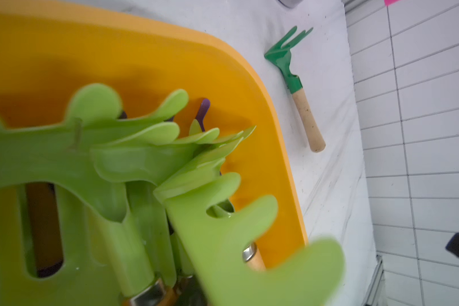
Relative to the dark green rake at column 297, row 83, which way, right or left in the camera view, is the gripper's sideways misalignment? Left.
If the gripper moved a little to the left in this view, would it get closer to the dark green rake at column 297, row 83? No.
